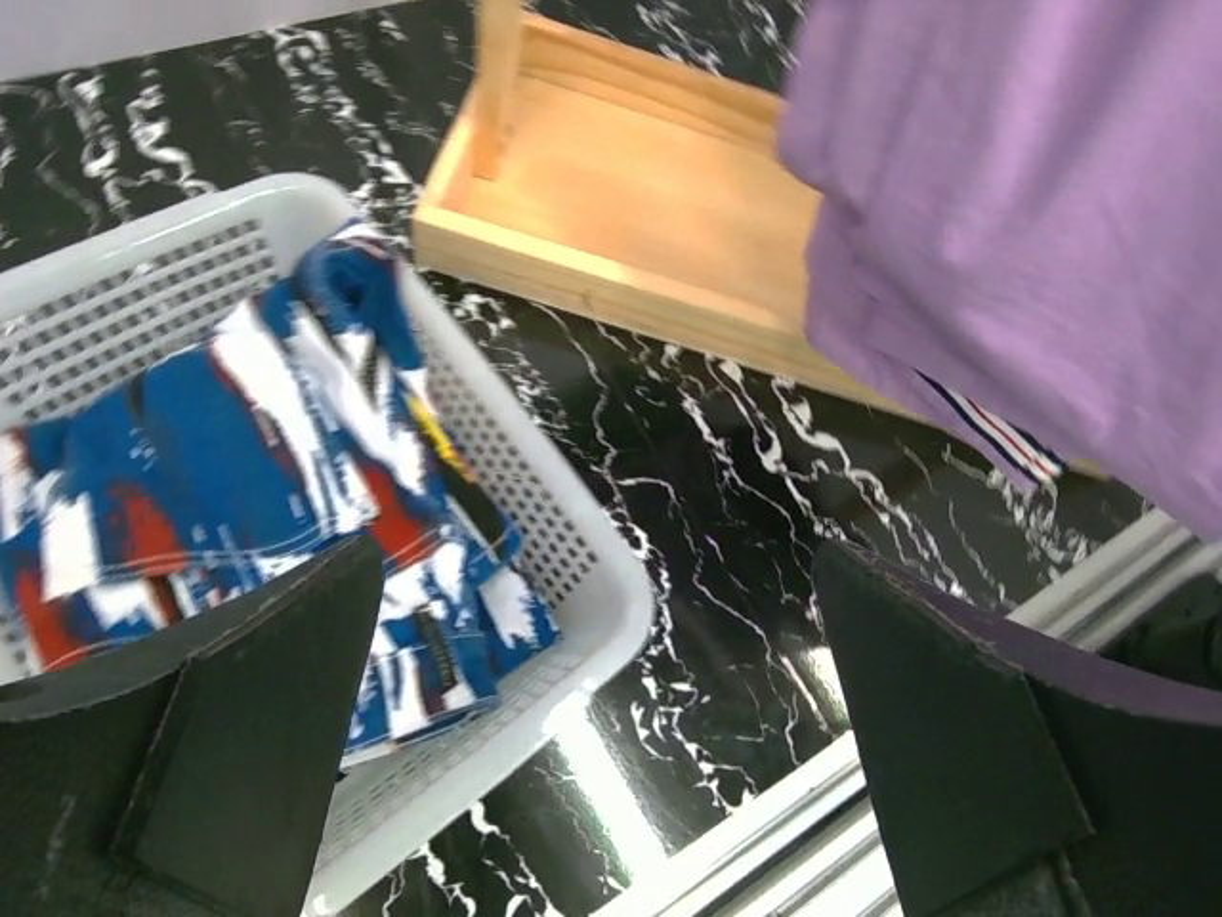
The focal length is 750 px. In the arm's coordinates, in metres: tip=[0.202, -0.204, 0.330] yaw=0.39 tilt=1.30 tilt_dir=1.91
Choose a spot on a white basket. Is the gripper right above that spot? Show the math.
White basket: pixel (117, 300)
Where the gripper would land: (519, 705)
Gap right in the picture ≈ -0.239 m
Gap up in the picture ≈ 0.208 m
Picture right, in the arm's axes = (cos(yaw), sin(yaw)) = (cos(0.39), sin(0.39)) = (0.925, 0.380)
Picture up, in the arm's axes = (-sin(yaw), cos(yaw)) = (-0.380, 0.925)
Move = gap right * picture right + gap up * picture up = -0.239 * (0.925, 0.380) + 0.208 * (-0.380, 0.925) = (-0.300, 0.102) m
Goal = tip + move = (0.202, -0.204) + (-0.300, 0.102) = (-0.098, -0.102) m
Length of the move = sqrt((-0.300)^2 + 0.102^2) = 0.317 m
Lined up (within 0.02 m)? 0.317 >= 0.02, so no
